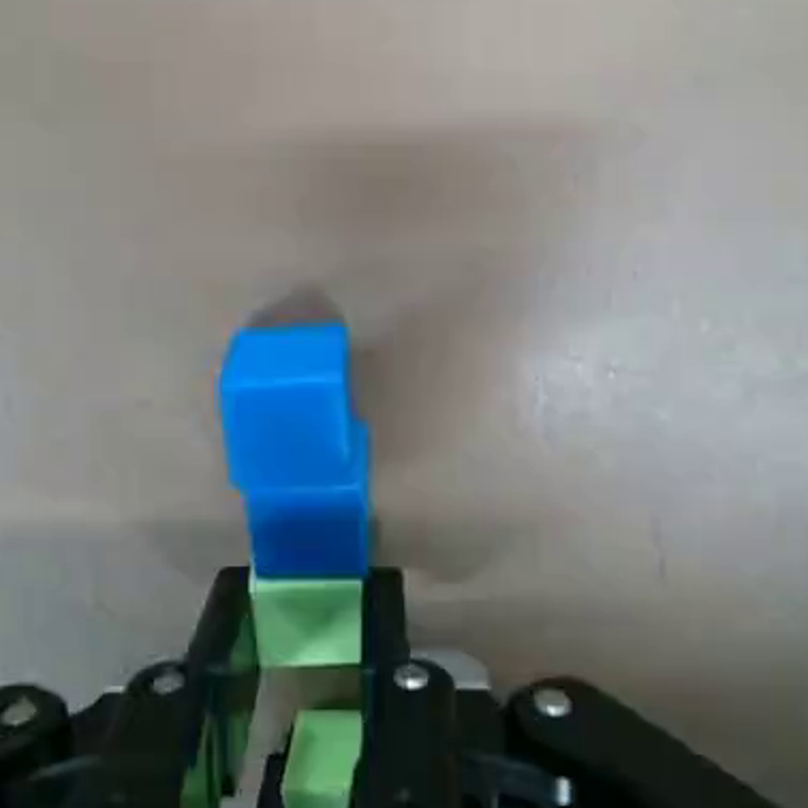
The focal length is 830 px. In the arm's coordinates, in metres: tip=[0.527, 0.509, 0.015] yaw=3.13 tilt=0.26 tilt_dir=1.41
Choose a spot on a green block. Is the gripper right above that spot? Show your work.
Green block: at (306, 623)
Where the gripper would land: (316, 603)
Gap right in the picture ≈ 0.001 m
Gap up in the picture ≈ 0.011 m (as if seen from straight overhead; perspective puts the point's pixel below the landing spot)
Picture right, in the arm's axes = (cos(yaw), sin(yaw)) = (cos(3.13), sin(3.13)) = (-1.000, 0.012)
Picture up, in the arm's axes = (-sin(yaw), cos(yaw)) = (-0.012, -1.000)
Move = gap right × picture right + gap up × picture up = 0.001 × (-1.000, 0.012) + 0.011 × (-0.012, -1.000) = (-0.001, -0.011) m
New position = tip + move = (0.527, 0.509) + (-0.001, -0.011) = (0.526, 0.498) m
Distance to move = √((-0.001)² + (-0.011)²) = 0.011 m
Lined up (within 0.02 m)? 0.011 < 0.02, so yes
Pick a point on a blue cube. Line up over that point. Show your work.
Blue cube: at (296, 434)
Where the gripper would land: (316, 603)
Gap right in the picture ≈ 0.001 m
Gap up in the picture ≈ 0.048 m
Picture right, in the arm's axes = (cos(yaw), sin(yaw)) = (cos(3.13), sin(3.13)) = (-1.000, 0.012)
Picture up, in the arm's axes = (-sin(yaw), cos(yaw)) = (-0.012, -1.000)
Move = gap right × picture right + gap up × picture up = 0.001 × (-1.000, 0.012) + 0.048 × (-0.012, -1.000) = (-0.002, -0.048) m
New position = tip + move = (0.527, 0.509) + (-0.002, -0.048) = (0.525, 0.461) m
Distance to move = √((-0.002)² + (-0.048)²) = 0.048 m
Lined up before the move (within 0.02 m)? 0.048 ≥ 0.02, so no
